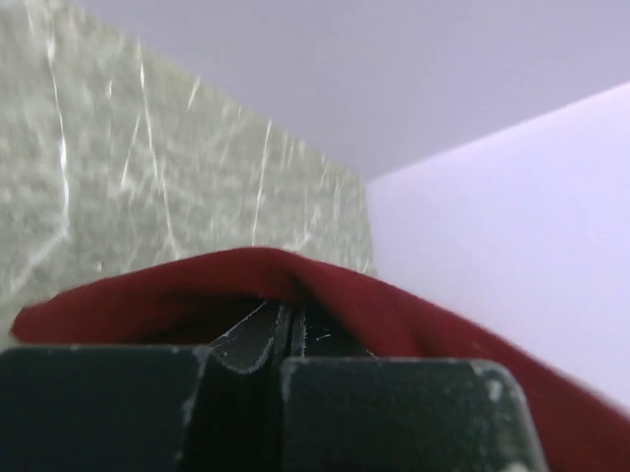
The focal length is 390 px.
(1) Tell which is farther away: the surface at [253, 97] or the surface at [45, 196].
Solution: surface at [253, 97]
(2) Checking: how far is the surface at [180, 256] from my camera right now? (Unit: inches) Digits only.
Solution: 17.5
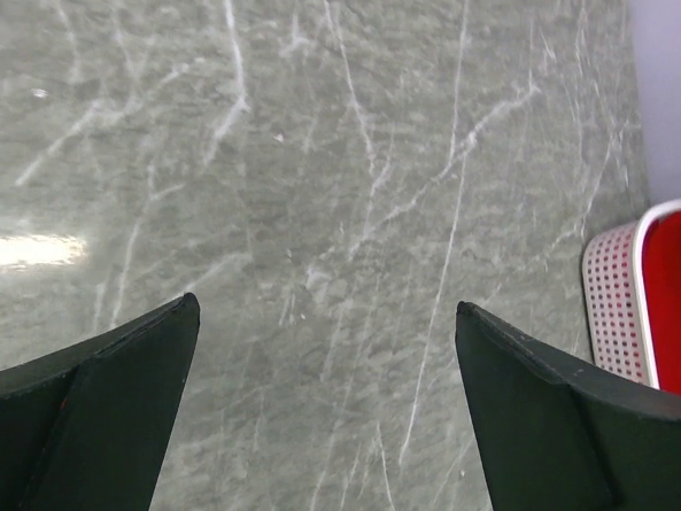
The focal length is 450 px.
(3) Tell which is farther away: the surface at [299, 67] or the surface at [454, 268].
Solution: surface at [454, 268]
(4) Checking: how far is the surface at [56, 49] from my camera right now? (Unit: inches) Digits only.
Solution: 12.6
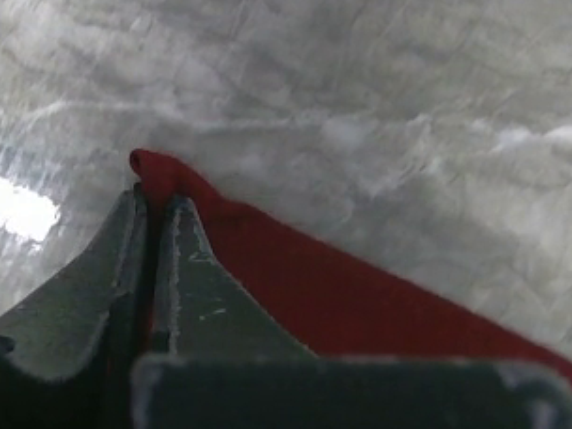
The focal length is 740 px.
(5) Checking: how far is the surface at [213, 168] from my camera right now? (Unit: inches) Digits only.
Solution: 6.0
